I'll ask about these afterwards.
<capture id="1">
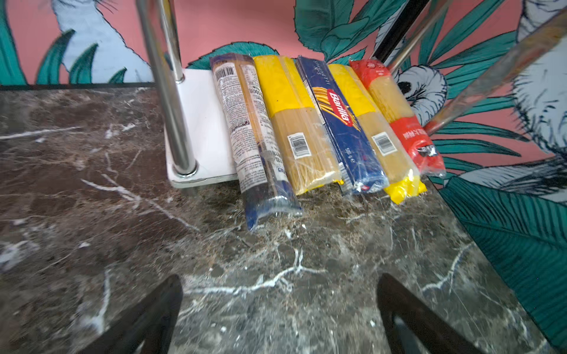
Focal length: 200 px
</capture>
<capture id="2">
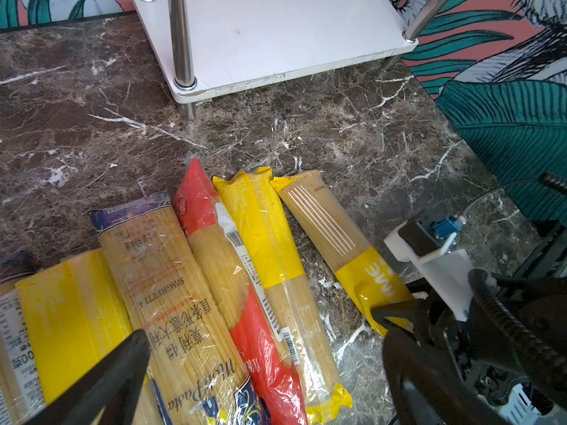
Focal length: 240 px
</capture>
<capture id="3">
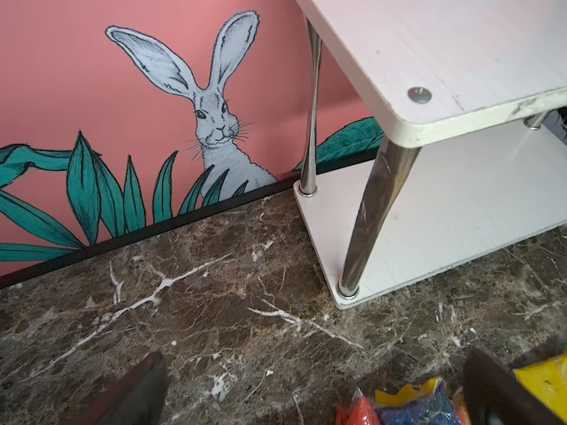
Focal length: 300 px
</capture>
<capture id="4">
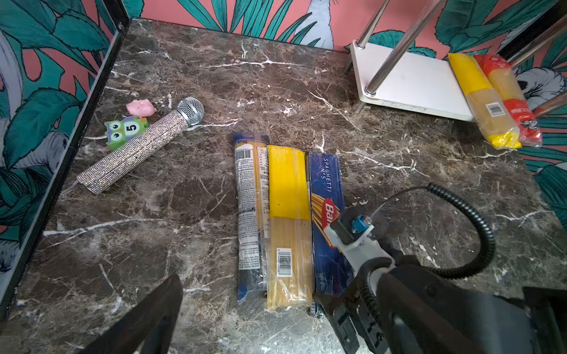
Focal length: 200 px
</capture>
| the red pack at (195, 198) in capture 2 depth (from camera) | 26.4 centimetres |
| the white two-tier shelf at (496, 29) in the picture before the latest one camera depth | 18.3 centimetres |
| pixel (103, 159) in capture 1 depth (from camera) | 29.1 centimetres |
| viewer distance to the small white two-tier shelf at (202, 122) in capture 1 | 29.4 centimetres |
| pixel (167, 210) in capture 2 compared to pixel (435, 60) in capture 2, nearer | pixel (167, 210) in capture 2 |
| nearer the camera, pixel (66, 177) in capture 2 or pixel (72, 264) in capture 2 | pixel (72, 264) in capture 2 |
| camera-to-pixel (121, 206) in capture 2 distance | 24.8 centimetres |
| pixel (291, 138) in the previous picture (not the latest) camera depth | 53.1 centimetres |
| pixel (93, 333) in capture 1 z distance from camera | 20.6 centimetres |
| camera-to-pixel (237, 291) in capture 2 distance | 25.6 centimetres |
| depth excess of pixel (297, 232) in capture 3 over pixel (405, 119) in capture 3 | 37.0 centimetres |
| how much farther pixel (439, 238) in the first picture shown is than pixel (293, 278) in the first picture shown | 11.3 centimetres |
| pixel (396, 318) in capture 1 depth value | 8.2 centimetres |
